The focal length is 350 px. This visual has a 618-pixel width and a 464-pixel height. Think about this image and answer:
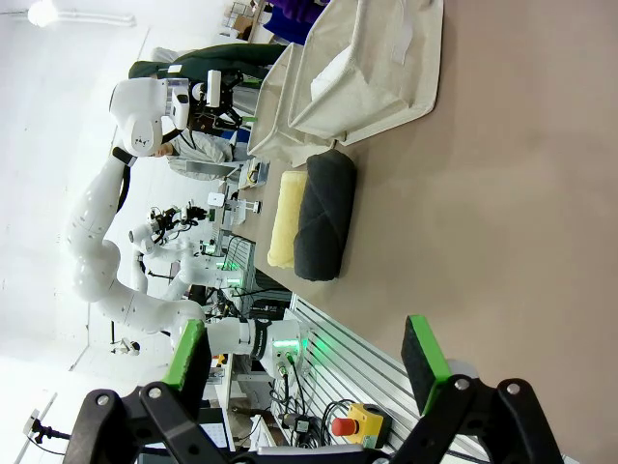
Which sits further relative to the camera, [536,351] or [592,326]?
[536,351]

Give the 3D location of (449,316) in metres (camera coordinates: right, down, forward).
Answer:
(0.148, 0.082, 0.349)

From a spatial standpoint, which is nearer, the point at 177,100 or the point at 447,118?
the point at 447,118

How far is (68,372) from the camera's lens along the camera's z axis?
358.2 centimetres

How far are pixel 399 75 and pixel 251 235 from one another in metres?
1.90

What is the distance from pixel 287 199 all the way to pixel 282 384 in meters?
0.66

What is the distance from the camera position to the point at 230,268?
2.55 m

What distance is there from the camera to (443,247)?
37.6 cm

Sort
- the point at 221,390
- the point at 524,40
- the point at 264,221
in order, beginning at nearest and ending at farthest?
the point at 524,40 → the point at 264,221 → the point at 221,390

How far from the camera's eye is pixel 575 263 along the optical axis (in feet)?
0.73

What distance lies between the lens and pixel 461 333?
32.8cm

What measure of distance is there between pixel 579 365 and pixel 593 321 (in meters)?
0.04

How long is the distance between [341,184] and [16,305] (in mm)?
5619

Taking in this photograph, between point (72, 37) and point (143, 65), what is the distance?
413.3 cm

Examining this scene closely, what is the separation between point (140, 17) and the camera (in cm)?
437.3

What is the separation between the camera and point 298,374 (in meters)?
1.02

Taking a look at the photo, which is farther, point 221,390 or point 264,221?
point 221,390

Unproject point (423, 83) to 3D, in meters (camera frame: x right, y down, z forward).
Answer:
(0.151, -0.208, 0.422)

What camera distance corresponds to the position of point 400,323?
42.4cm

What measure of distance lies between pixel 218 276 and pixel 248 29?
11.417 ft

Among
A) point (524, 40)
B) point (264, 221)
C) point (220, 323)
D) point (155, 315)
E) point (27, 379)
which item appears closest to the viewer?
point (524, 40)

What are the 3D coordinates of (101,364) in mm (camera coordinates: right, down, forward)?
(-2806, 1685, 3953)

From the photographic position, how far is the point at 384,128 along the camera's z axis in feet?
1.69
